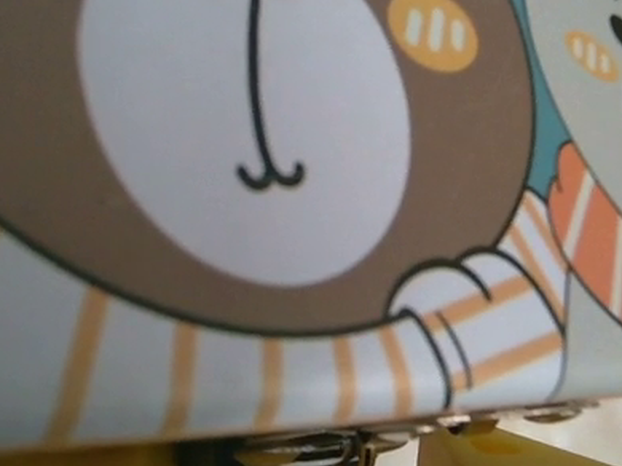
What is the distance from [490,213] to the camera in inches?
2.18

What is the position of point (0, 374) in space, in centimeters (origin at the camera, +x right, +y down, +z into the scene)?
(-2.0, 0.9, 4.0)

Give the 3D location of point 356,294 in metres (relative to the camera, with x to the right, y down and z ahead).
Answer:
(0.003, 0.005, 0.049)

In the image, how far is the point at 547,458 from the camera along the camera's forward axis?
0.08 metres

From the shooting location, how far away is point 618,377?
5.6 cm

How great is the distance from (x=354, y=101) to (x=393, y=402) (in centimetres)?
2.4

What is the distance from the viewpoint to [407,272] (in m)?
0.05

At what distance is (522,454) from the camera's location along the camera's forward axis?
0.08 metres

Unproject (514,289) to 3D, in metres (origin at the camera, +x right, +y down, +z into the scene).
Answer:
(0.017, 0.005, 0.054)

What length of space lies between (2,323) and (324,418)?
0.02 metres

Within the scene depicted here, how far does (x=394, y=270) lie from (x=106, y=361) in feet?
0.07

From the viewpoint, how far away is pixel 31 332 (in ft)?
0.13

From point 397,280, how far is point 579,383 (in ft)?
0.06

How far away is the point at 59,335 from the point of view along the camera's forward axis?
41 mm

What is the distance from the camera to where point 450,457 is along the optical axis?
0.257 ft

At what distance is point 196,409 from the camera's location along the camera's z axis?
0.140 ft

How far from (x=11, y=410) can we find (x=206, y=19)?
3.2cm
